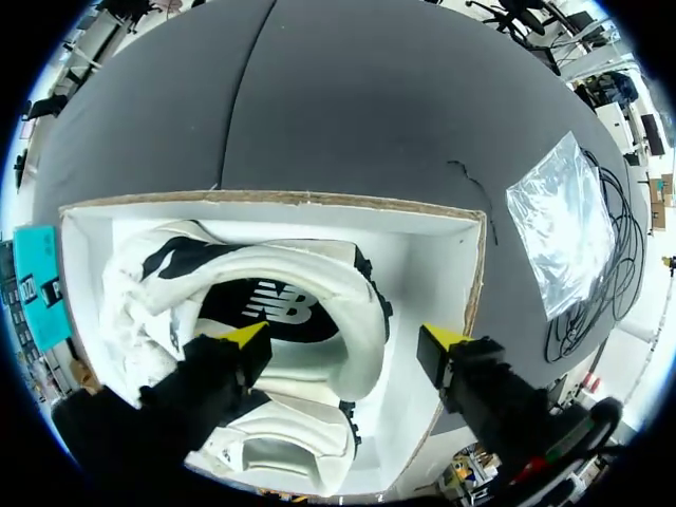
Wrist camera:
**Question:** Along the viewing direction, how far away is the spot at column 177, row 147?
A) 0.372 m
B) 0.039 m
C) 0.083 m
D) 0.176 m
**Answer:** D)

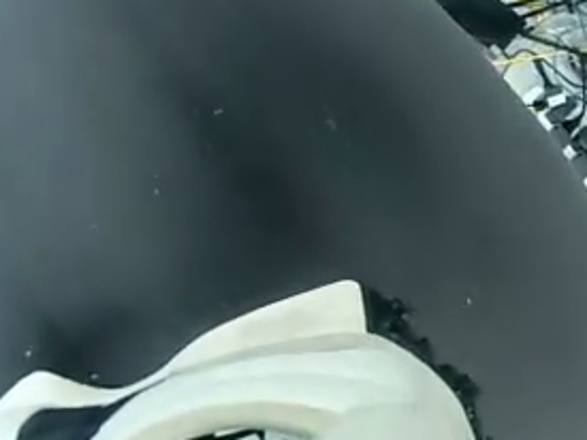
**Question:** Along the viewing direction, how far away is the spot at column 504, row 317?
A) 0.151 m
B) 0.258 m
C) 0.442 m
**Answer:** B)

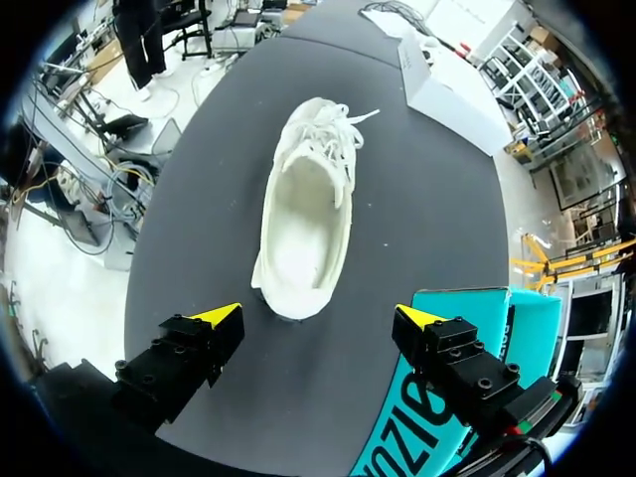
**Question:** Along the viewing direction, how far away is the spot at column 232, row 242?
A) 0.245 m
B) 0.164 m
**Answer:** A)

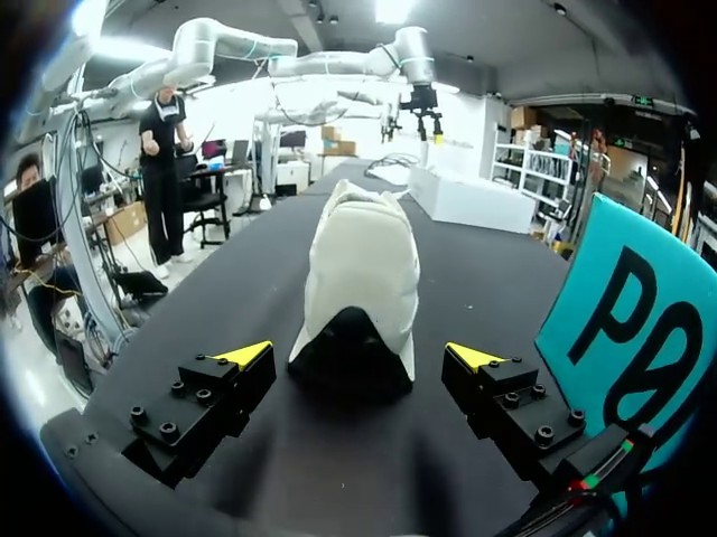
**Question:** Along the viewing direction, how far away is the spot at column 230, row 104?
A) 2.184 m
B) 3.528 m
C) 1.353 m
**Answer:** B)

